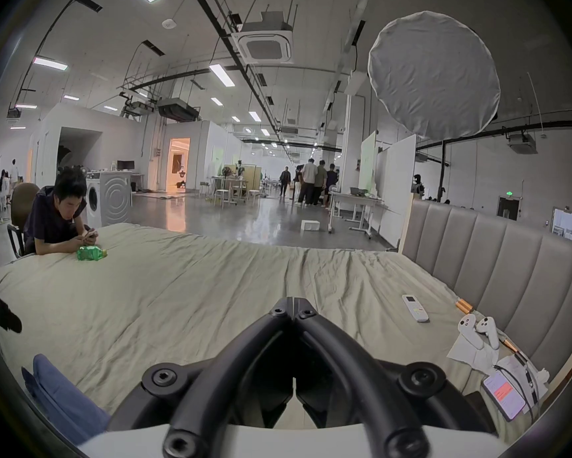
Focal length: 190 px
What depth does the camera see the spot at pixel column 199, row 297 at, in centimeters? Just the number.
49.9
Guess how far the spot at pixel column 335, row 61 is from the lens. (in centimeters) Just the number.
417.2
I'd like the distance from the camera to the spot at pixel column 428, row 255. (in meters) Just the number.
0.759
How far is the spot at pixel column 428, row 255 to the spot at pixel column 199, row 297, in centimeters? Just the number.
100.5
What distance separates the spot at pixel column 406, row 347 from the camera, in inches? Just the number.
13.6
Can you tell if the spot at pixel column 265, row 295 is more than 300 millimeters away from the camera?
Yes
